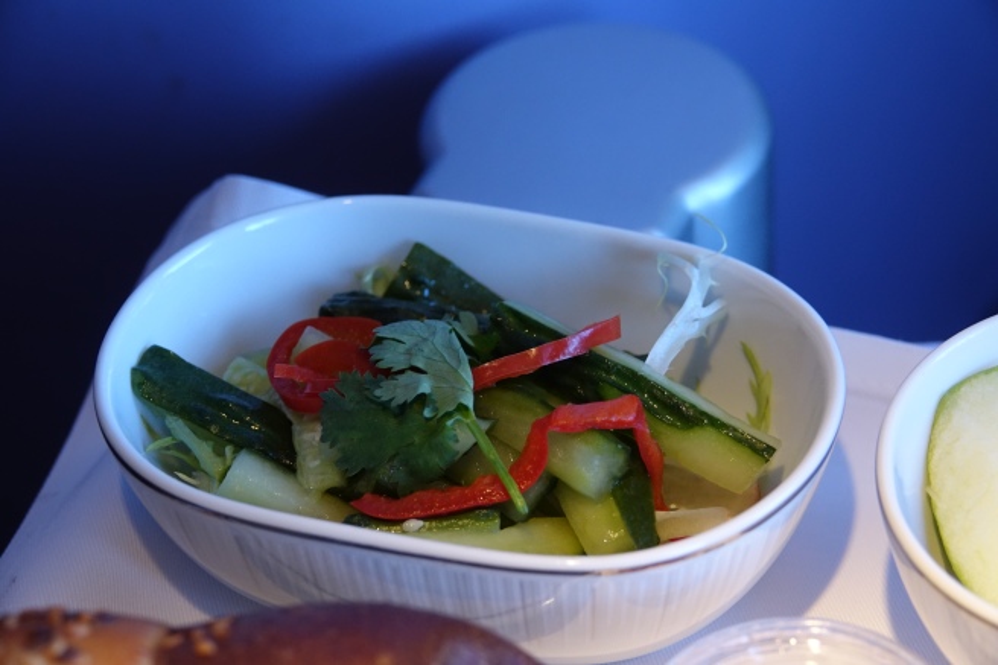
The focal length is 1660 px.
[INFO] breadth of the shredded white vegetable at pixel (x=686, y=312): 1 cm.
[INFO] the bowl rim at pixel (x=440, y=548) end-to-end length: 12 cm.
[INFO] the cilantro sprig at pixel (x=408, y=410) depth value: 28 cm.
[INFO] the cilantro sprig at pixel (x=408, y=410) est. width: 3 cm.
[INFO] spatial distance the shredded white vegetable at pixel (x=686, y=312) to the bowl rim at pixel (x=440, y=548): 8 cm.
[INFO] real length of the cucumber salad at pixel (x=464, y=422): 11 cm.
